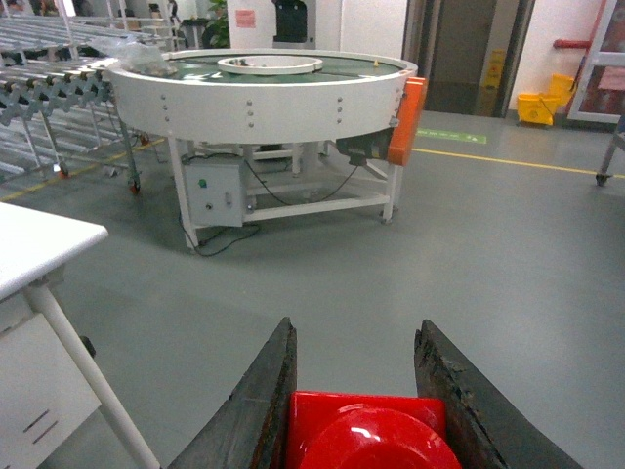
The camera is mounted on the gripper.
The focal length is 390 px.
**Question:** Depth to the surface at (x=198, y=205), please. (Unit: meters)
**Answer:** 1.890 meters

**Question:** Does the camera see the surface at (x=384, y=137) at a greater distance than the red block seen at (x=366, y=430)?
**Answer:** yes

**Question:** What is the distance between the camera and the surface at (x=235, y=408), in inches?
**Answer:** 2.7 inches

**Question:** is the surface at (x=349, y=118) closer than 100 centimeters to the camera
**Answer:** no

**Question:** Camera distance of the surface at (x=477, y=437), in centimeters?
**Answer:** 6.5 centimeters

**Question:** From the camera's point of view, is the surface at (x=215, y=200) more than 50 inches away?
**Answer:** yes

